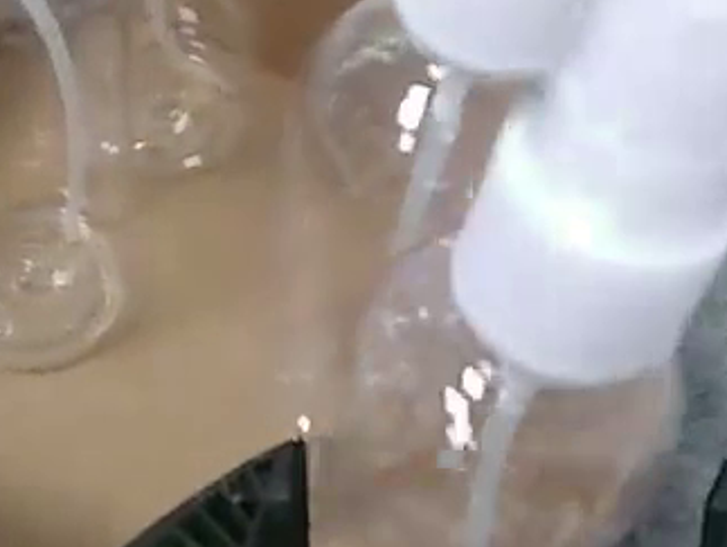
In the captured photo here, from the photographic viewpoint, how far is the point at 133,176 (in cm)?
23.3

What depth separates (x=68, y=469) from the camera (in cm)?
19.4

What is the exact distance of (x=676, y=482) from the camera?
215 millimetres

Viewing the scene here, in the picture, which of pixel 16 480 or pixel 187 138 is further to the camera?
pixel 187 138

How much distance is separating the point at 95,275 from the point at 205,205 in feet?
0.100

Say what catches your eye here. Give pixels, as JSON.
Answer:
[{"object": "capped bottle", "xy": [514, 476]}]

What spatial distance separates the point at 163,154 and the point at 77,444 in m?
0.073

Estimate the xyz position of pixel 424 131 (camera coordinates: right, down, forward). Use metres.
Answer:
(0.009, -0.020, 0.144)

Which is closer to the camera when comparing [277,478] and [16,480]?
[277,478]

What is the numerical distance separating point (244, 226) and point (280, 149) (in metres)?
0.025

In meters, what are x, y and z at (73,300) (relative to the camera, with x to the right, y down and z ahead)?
(-0.059, 0.006, 0.213)

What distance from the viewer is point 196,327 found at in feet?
0.707

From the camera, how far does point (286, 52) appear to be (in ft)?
0.820

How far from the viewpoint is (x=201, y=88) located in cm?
24.7

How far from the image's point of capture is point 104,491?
0.634 feet

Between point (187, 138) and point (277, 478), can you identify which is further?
point (187, 138)

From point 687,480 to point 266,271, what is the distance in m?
0.102

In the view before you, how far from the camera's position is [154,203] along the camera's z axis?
231 millimetres
